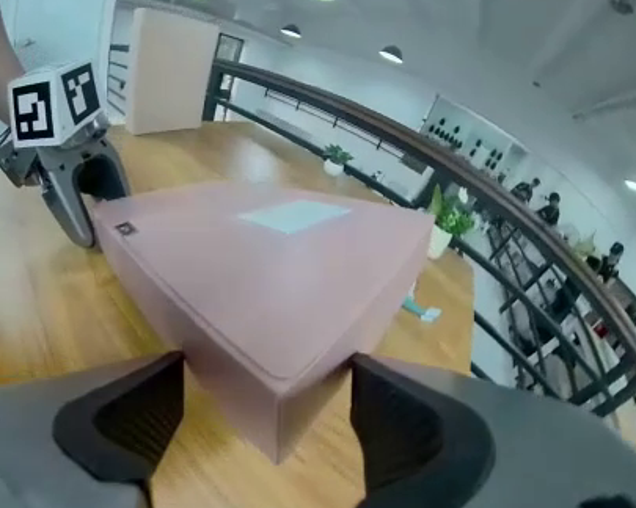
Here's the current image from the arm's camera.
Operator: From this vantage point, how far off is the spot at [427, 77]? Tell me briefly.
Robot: Roughly 15.6 feet from the viewpoint.
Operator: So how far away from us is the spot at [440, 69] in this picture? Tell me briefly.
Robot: Roughly 14.7 feet.
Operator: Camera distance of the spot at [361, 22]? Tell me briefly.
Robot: I'd say 14.5 feet.
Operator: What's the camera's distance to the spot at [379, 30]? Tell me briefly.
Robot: The camera is 14.5 feet from the spot at [379, 30].
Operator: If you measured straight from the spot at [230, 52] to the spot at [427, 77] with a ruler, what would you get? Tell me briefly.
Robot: Looks like 18.0 feet.
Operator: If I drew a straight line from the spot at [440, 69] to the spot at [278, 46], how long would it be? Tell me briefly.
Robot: Close to 15.3 feet.
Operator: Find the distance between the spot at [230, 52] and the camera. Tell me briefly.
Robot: Approximately 17.3 feet.
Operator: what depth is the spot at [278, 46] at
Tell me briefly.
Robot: Its depth is about 18.7 feet.
